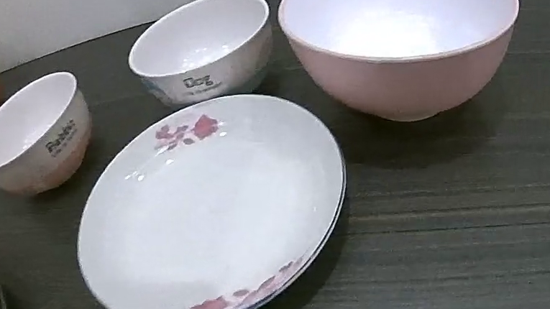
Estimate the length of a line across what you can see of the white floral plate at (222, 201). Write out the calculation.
True span ≈ 16.2 cm
Opposite edges: (95, 296), (327, 128)
Span in the image = √((327 − 95)² + (296 − 128)²) = 286 px
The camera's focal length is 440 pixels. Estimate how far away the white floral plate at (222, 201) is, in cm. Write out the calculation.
Depth = focal length × true span / span in the image = 440 × 16.2 / 286 = 24.9 cm
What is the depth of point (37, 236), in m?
0.303
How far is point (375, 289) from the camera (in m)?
0.223
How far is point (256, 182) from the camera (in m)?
0.274
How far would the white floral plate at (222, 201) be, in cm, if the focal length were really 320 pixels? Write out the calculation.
Depth = focal length × true span / span in the image = 320 × 16.2 / 286 = 18.1 cm
